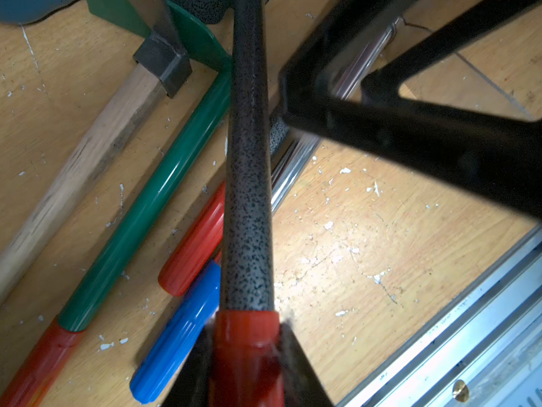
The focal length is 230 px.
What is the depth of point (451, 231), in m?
0.219
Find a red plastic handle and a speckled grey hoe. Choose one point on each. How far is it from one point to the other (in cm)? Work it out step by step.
Red plastic handle: at (32, 380), depth ≈ 16.9 cm
Speckled grey hoe: at (255, 227), depth ≈ 9.7 cm
Gap across the image ≈ 19.5 cm
Depth gap = 16.9 − 9.7 = 7.2 cm
Total distance = √(gap across the image² + depth gap²) = √(19.5² + 7.2²) = 20.8 cm
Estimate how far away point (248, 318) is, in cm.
8.0
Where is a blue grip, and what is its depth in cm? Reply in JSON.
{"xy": [171, 349], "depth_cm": 17.6}
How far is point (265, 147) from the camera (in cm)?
11.8
